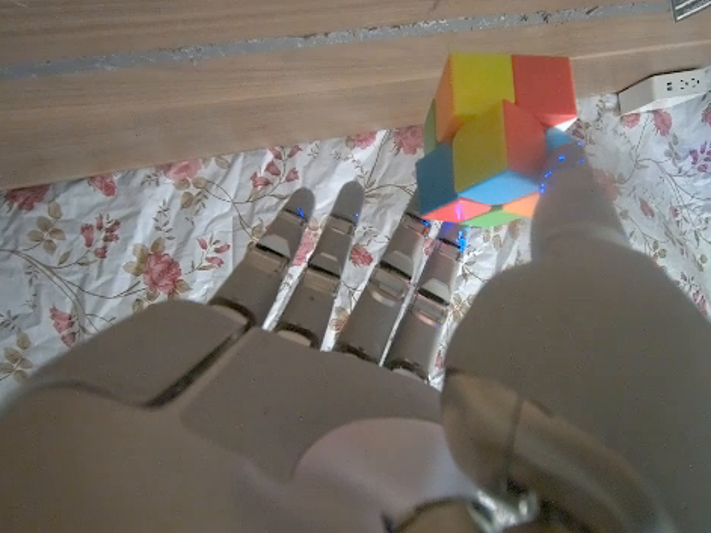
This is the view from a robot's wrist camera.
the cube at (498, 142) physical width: 3.1 cm
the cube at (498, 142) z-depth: 11.5 cm
